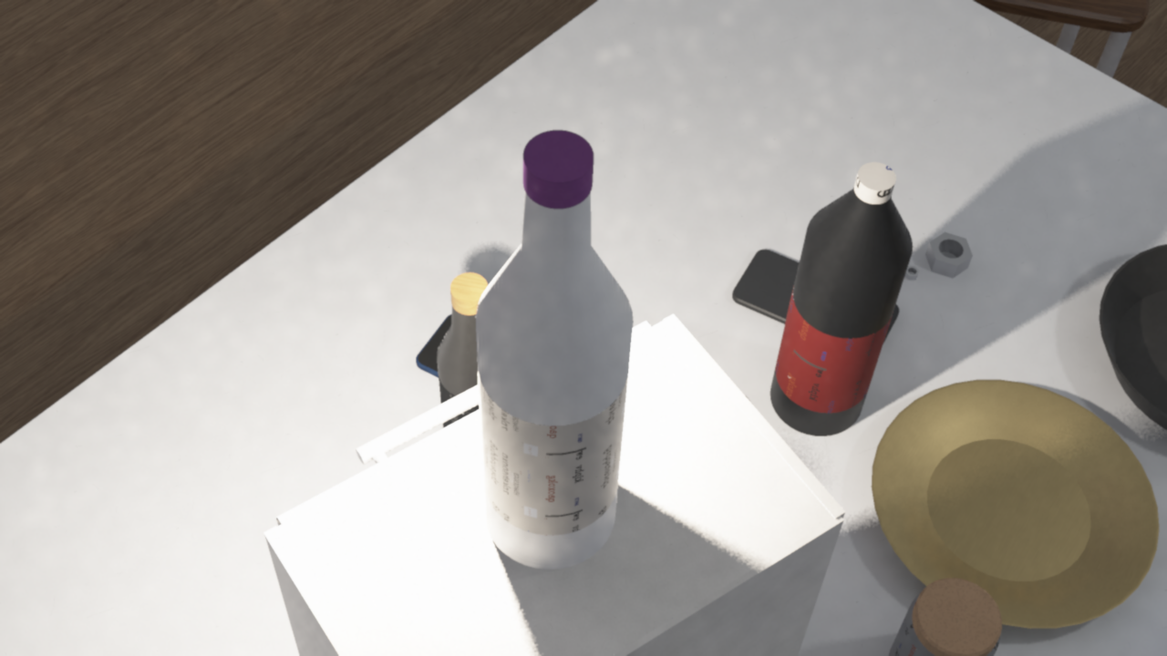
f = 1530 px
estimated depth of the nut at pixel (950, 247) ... 1.5 m
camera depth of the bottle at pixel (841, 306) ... 1.3 m
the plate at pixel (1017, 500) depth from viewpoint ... 1.4 m
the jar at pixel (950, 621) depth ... 1.2 m
